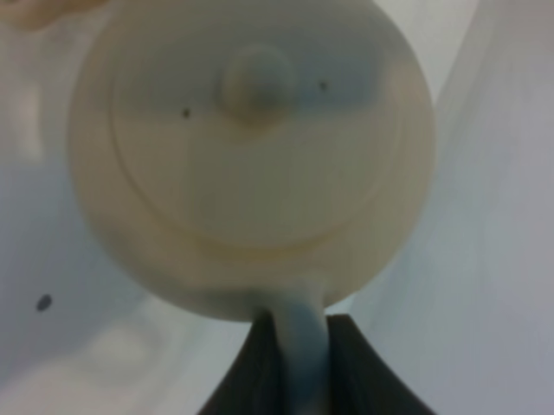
Q: What's the distance from my viewpoint to point (x=518, y=34)? Roughly is fine. Use a full sentence.
A: Relative to the camera, point (x=518, y=34) sits at a depth of 0.42 meters.
Q: From the camera's point of view, which is nearer: point (x=367, y=350) or point (x=147, y=391)? Use a full sentence.
A: Of the two, point (x=367, y=350) and point (x=147, y=391), the one nearest the camera is point (x=367, y=350).
Q: depth from camera for point (x=476, y=240)
Roughly is fine. Use a full sentence.
A: The distance between the lens and point (x=476, y=240) is 0.43 meters.
Q: Point (x=445, y=61) or point (x=91, y=241), farther from camera? Use a full sentence.
A: Comparing point (x=445, y=61) with point (x=91, y=241), the object at greater depth is point (x=445, y=61).
